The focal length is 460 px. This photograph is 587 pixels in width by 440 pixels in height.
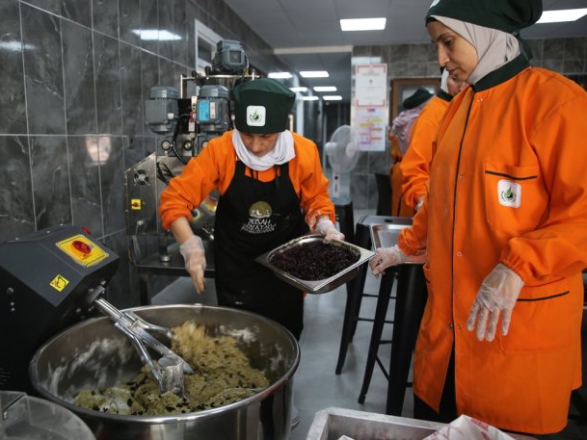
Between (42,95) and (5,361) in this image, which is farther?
(42,95)

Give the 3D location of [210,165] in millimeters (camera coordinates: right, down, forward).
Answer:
(-359, -238, 1960)

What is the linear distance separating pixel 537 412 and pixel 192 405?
93 centimetres

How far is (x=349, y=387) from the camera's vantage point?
2696 mm

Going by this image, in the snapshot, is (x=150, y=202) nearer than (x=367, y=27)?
Yes

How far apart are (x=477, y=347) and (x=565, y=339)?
21cm

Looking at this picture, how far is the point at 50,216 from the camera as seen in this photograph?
2.67 m

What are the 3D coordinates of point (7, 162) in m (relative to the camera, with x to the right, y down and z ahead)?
(-1.50, -0.30, 2.31)

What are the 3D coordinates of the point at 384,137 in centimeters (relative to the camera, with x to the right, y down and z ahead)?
(163, -150, 836)

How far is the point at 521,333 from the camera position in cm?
120

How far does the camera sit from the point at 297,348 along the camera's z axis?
1245 millimetres

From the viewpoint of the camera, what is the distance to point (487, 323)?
1164 millimetres

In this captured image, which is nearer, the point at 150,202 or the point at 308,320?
the point at 150,202

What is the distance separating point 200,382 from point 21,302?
554 millimetres

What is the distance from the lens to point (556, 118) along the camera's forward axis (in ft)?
3.61

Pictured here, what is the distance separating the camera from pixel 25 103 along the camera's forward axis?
2417 mm

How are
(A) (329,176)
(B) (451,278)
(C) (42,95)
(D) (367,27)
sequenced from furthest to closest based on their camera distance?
1. (A) (329,176)
2. (D) (367,27)
3. (C) (42,95)
4. (B) (451,278)

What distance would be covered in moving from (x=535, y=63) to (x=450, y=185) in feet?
27.2

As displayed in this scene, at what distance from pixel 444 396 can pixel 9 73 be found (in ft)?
8.11

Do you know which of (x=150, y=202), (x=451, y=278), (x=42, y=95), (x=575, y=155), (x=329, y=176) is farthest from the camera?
(x=329, y=176)

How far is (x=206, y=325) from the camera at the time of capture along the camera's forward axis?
1496 mm

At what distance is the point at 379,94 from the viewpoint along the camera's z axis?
8.27m

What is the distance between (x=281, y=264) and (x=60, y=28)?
2.10 metres
